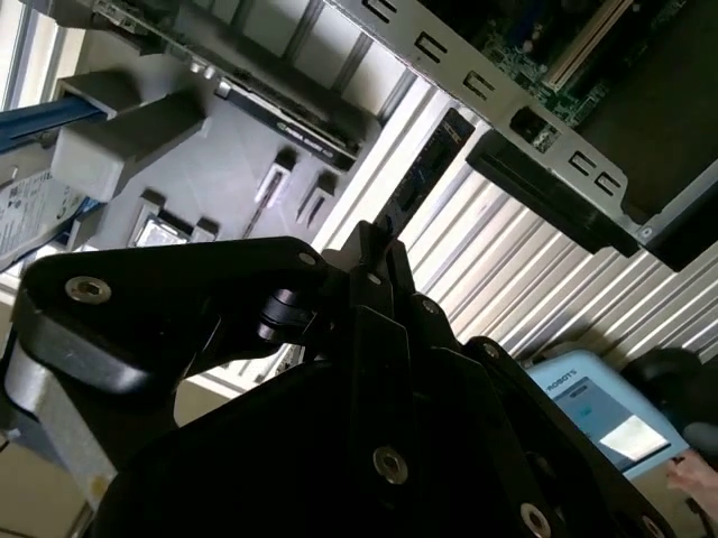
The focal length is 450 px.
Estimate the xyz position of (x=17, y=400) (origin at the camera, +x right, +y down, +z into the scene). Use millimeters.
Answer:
(-56, 22, 72)

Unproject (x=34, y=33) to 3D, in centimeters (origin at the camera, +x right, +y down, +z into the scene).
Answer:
(-22.3, -16.2, 30.3)

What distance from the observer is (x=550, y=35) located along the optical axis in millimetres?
288

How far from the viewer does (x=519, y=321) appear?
1.384ft

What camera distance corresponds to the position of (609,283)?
1.322 ft

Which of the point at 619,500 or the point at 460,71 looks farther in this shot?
the point at 460,71

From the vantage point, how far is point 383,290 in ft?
0.372

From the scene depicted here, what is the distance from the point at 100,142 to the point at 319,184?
0.160 metres

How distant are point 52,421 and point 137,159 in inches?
7.32

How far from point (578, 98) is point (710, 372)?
337 mm

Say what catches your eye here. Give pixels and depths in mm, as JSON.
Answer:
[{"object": "ram", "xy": [432, 168], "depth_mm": 142}]

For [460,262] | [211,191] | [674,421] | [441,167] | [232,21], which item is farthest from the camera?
[674,421]

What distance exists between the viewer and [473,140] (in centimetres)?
33.4

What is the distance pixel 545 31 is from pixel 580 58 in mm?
29

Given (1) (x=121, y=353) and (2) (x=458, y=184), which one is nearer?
(1) (x=121, y=353)

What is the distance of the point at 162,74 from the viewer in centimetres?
31.0

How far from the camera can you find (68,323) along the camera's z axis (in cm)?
6.5

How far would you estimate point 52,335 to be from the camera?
0.066 m
